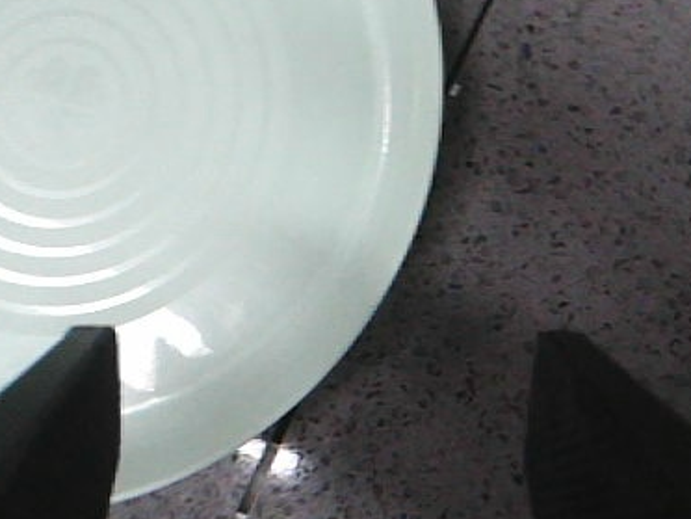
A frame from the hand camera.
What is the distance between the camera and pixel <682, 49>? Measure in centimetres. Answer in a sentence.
Seen from the camera, pixel <682, 49> lies at a depth of 22.3 centimetres.
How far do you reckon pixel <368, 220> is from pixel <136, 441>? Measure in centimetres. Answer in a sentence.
As the crow flies, pixel <368, 220> to pixel <136, 441> is 7.4 centimetres.
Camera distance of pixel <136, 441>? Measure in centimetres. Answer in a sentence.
Looking through the camera, pixel <136, 441> is about 21.5 centimetres away.
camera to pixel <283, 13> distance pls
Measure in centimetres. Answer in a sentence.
Pixel <283, 13> sits 22.3 centimetres from the camera.
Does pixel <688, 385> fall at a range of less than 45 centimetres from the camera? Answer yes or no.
Yes.
